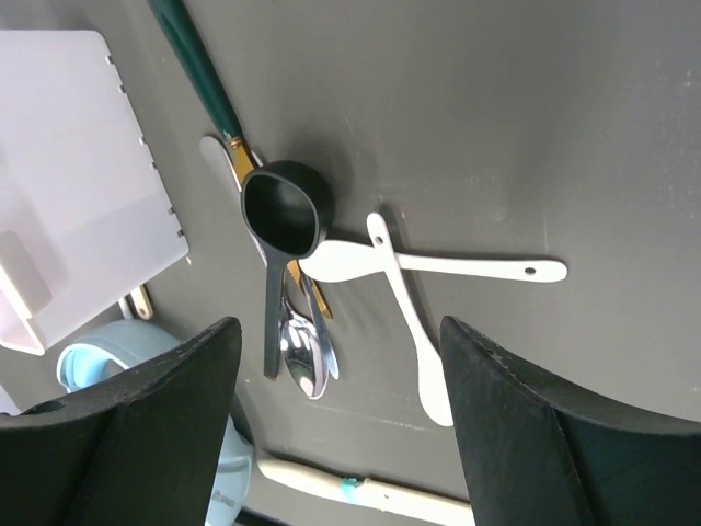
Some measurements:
Measured at the fingertips, my distance to the green-handled gold knife at (x=183, y=24) is 17 cm.
Centering the tool tip on the small white spoon at (x=432, y=382) calls for a sideways translation of 5 cm to the right.
Seen from the camera, the small white spoon at (x=432, y=382) lies at a depth of 24 cm.
